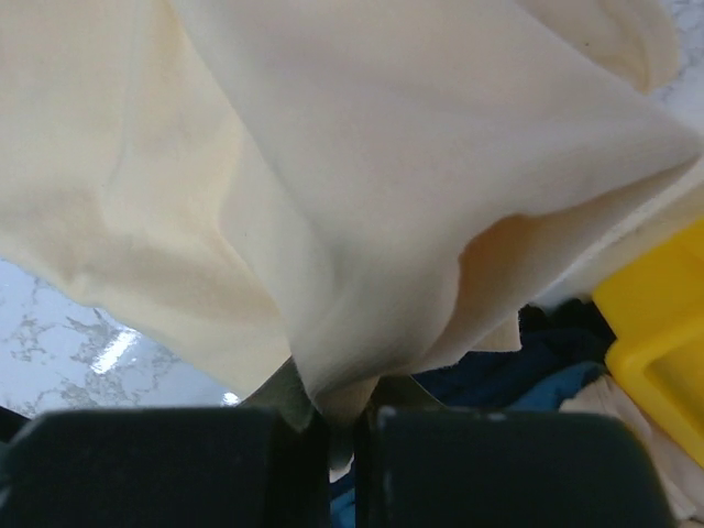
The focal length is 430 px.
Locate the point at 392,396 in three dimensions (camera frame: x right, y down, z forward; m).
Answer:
(0.008, 0.024, 0.079)

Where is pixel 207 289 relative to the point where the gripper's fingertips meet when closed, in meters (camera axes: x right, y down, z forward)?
(-0.063, -0.009, 0.046)

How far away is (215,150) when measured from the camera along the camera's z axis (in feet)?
0.577

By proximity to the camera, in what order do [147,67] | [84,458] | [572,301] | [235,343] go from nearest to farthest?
[84,458], [147,67], [235,343], [572,301]

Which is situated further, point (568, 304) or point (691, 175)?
point (568, 304)

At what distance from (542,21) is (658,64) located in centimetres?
5.7

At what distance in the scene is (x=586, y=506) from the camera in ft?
0.097

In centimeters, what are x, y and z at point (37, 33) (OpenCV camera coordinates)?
(-13.1, -9.7, 17.9)

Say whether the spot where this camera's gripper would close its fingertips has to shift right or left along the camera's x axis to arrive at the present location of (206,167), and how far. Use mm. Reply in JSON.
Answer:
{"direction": "left", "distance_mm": 58}

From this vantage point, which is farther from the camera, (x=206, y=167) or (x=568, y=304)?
(x=568, y=304)

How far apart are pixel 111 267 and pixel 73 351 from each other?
11.2 centimetres

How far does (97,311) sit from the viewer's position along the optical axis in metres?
0.258

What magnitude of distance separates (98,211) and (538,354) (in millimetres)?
236

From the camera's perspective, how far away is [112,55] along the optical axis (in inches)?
7.12

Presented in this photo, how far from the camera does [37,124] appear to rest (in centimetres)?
19.4

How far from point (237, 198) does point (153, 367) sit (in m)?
0.169

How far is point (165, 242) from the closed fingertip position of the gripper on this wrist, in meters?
0.098

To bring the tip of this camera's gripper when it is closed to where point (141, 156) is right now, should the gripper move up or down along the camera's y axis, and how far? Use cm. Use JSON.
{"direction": "up", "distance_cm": 6.8}

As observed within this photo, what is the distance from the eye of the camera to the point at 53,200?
0.204m

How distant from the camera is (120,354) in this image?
277mm

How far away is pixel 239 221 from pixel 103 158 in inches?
3.03

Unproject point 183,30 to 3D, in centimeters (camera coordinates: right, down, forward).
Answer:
(-6.6, -9.3, 16.9)

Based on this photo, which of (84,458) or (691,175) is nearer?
(84,458)

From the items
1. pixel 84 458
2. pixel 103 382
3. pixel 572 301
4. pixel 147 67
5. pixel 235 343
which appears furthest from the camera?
pixel 103 382

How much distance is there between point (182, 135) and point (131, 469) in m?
0.173

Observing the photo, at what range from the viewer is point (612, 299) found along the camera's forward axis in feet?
0.759

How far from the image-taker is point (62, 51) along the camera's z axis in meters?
0.183
